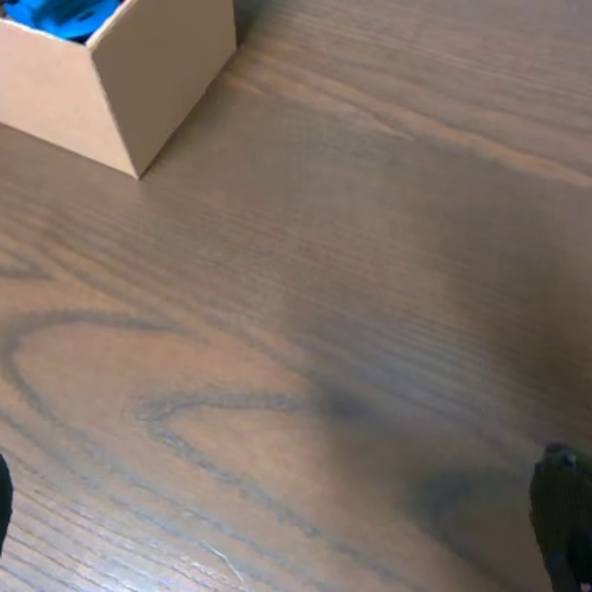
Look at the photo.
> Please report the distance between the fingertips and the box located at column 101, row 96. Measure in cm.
24.3 cm
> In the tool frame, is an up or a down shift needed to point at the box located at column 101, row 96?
up
